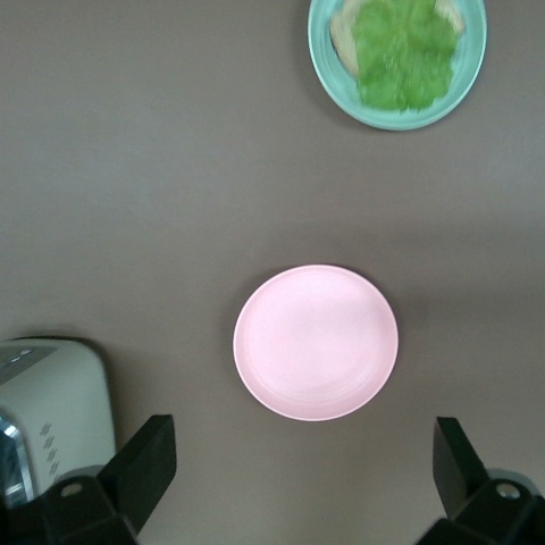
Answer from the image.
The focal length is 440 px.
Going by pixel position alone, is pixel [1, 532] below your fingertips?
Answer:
Yes.
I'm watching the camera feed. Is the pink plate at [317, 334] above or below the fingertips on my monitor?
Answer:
Above.
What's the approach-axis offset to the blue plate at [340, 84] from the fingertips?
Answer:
About 35.1 centimeters.
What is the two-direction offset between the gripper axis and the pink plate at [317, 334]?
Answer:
Left: 0.8 centimeters and down: 4.3 centimeters.
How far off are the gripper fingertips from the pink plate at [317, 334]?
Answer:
About 38.8 centimeters.
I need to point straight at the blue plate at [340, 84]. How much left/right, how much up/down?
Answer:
Right: 1.9 centimeters and up: 24.9 centimeters.
